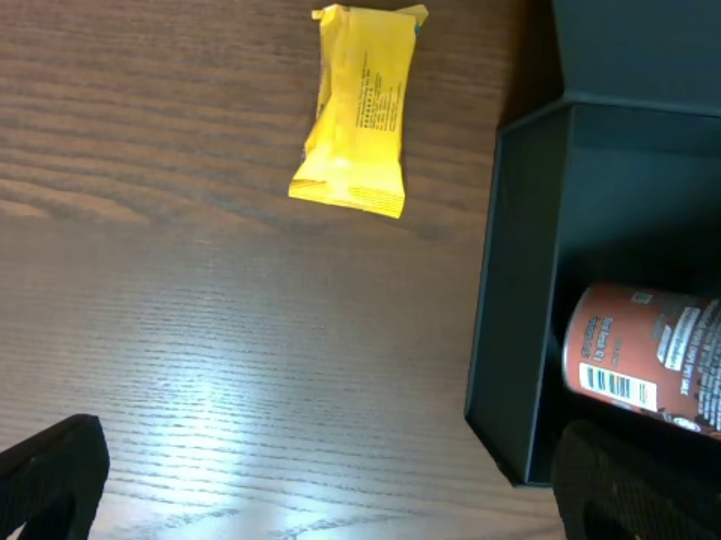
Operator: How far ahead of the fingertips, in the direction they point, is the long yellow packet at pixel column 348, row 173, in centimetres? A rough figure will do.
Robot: Estimated 20 centimetres.
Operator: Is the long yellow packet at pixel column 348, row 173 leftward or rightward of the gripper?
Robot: Confirmed: right.
